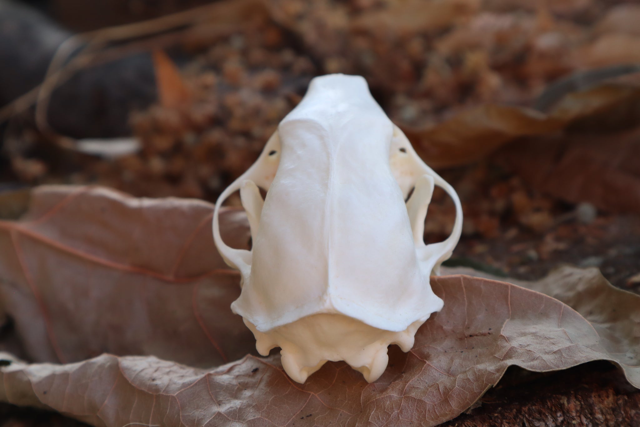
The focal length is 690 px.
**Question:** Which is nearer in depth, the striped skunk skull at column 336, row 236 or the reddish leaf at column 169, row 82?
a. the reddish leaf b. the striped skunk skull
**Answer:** b

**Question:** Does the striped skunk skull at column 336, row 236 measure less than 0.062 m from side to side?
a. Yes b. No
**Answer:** a

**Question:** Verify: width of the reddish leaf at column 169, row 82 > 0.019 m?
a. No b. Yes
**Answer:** a

